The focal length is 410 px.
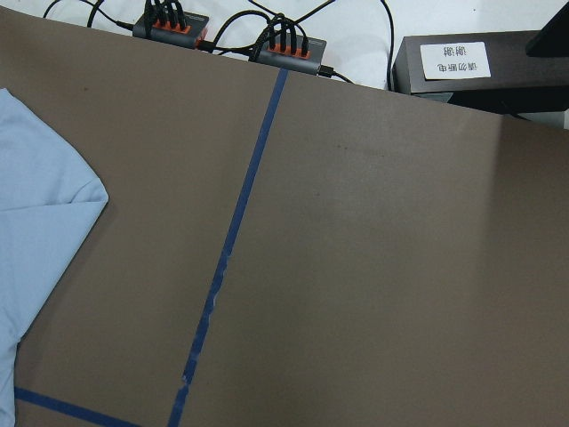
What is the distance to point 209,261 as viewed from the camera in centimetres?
41.9

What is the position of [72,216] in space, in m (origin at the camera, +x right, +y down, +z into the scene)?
(-0.225, 0.005, 0.434)

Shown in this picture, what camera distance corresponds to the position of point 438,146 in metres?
0.443

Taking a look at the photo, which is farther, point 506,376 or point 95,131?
point 95,131

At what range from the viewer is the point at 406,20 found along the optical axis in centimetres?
60.1

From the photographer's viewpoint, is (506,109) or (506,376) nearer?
(506,376)

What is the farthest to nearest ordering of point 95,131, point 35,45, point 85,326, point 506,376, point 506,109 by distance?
point 506,109 > point 35,45 > point 95,131 > point 85,326 > point 506,376

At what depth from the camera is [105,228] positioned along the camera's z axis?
433mm

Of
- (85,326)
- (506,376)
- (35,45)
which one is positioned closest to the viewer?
(506,376)

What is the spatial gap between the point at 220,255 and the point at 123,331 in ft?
0.391

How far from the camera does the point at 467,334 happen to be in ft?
1.291

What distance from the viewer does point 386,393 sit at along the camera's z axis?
0.383 m

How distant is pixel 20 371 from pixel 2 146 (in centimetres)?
24.5

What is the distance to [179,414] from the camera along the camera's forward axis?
0.383 meters

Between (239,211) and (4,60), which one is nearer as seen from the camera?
(239,211)

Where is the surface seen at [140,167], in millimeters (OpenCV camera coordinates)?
(-159, -48, 448)

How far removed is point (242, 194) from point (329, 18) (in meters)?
0.335

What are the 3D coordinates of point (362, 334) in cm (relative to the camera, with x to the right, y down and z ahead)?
(7.4, 11.8, 39.7)

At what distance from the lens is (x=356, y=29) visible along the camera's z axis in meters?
0.599

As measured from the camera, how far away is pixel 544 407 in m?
0.375

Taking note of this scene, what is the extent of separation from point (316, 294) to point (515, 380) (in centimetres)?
19.9

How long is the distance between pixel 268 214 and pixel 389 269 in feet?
0.442

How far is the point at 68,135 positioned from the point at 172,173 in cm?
13.1
